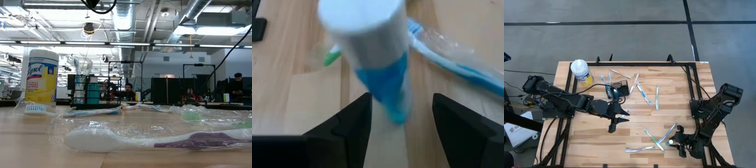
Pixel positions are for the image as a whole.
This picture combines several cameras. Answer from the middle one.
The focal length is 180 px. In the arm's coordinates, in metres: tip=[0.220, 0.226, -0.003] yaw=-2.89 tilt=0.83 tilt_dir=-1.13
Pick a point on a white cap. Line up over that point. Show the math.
White cap: at (369, 57)
Spot straight below the gripper: (403, 100)
Offset right in the image ≈ -0.001 m
Offset up in the image ≈ -0.006 m, ignoring height (the point only appears above the landing spot because of the viewpoint)
Image right, in the arm's axes = (cos(yaw), sin(yaw)) = (cos(-2.89), sin(-2.89)) = (-0.969, -0.249)
Image up, in the arm's axes = (-sin(yaw), cos(yaw)) = (0.249, -0.969)
Move = offset right × image right + offset up × image up = -0.001 × (-0.969, -0.249) + (-0.006) × (0.249, -0.969) = (-0.001, 0.006) m
New position = tip + move = (0.220, 0.226) + (-0.001, 0.006) = (0.219, 0.232) m
Distance to move = √((-0.001)² + 0.006²) = 0.006 m
Already lined up (within 0.02 m)? 0.006 < 0.02, so yes
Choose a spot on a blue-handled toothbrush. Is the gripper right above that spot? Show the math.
Blue-handled toothbrush: at (485, 82)
Spot straight below the gripper: (403, 100)
Offset right in the image ≈ 0.050 m
Offset up in the image ≈ 0.009 m
Image right, in the arm's axes = (cos(yaw), sin(yaw)) = (cos(-2.89), sin(-2.89)) = (-0.969, -0.249)
Image up, in the arm's axes = (-sin(yaw), cos(yaw)) = (0.249, -0.969)
Move = offset right × image right + offset up × image up = 0.050 × (-0.969, -0.249) + 0.009 × (0.249, -0.969) = (-0.046, -0.021) m
New position = tip + move = (0.220, 0.226) + (-0.046, -0.021) = (0.174, 0.205) m
Distance to move = √((-0.046)² + (-0.021)²) = 0.051 m
Lined up (within 0.02 m)? 0.051 ≥ 0.02, so no
